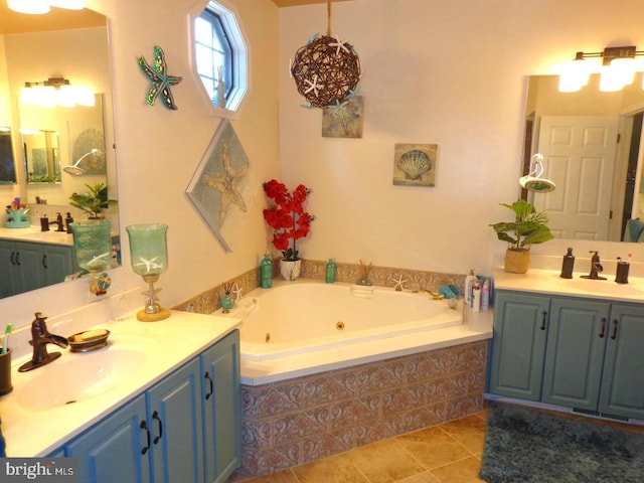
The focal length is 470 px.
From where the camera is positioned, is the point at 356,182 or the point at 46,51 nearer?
the point at 46,51

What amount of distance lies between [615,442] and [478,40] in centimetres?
272

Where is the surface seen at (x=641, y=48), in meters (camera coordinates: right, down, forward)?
(2.05, -1.24, 2.99)

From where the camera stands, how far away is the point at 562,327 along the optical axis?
286 cm

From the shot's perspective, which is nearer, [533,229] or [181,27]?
[181,27]

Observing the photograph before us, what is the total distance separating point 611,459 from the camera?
2559 mm

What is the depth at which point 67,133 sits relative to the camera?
6.33ft

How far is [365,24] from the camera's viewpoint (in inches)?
138

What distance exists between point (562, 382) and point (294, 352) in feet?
5.64

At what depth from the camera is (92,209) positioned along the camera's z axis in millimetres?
2045

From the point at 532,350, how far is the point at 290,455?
5.36ft

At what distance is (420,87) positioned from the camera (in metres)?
3.46

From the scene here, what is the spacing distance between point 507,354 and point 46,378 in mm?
2550

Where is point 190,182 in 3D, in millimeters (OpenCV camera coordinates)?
(-756, -339, 2676)

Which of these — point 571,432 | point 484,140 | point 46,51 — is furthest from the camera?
point 484,140

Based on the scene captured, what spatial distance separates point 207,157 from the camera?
9.16 feet

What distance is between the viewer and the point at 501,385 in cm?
301

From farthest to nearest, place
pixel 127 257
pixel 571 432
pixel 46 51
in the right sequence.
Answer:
1. pixel 571 432
2. pixel 127 257
3. pixel 46 51

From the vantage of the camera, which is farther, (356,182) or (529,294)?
(356,182)

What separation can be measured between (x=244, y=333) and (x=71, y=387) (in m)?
1.49

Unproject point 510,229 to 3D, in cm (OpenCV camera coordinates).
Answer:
(130, -8, 321)

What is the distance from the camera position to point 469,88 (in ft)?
11.0

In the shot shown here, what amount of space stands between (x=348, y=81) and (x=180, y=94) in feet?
3.01
